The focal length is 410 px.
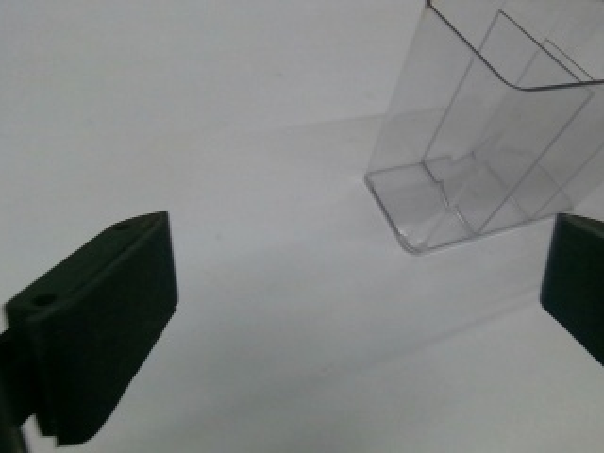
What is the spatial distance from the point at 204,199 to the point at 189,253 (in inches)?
1.30

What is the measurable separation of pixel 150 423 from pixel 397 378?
9.7 cm

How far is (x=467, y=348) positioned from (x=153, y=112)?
0.212m

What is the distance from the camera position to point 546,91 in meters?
0.129

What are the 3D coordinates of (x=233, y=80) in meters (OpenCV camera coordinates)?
(-0.045, -0.096, 0.272)

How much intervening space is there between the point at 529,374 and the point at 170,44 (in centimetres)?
29.1

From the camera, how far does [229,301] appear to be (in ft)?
0.597

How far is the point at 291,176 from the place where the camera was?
0.753 feet

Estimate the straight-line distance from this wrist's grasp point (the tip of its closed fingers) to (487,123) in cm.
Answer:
6.6

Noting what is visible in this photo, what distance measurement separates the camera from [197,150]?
232mm

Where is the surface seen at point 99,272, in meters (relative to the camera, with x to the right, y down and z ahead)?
(-0.035, 0.008, 0.073)

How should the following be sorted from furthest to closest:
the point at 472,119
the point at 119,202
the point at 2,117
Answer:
the point at 2,117, the point at 119,202, the point at 472,119

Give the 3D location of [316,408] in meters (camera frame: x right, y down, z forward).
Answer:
(0.006, 0.071, 0.160)

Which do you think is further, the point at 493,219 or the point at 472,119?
the point at 493,219

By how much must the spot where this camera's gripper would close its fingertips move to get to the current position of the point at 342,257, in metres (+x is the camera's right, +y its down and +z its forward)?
(0.002, 0.013, 0.092)

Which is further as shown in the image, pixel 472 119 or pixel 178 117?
pixel 178 117

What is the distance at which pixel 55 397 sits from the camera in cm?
6.5

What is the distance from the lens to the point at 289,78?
28.1 cm

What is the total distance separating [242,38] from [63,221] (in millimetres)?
183

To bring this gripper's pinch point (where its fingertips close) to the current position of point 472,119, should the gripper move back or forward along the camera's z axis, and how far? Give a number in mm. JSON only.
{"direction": "forward", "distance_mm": 33}

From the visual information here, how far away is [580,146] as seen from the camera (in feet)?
0.563

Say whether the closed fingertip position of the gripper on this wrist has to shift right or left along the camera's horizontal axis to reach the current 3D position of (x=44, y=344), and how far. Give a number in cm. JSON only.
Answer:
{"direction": "left", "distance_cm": 5.6}

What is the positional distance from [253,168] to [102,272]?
0.529 ft

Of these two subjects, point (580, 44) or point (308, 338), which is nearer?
point (308, 338)

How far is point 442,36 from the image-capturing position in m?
0.149

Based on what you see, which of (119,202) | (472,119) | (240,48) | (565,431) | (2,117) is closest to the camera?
(472,119)

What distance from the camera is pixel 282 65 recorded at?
0.288 meters
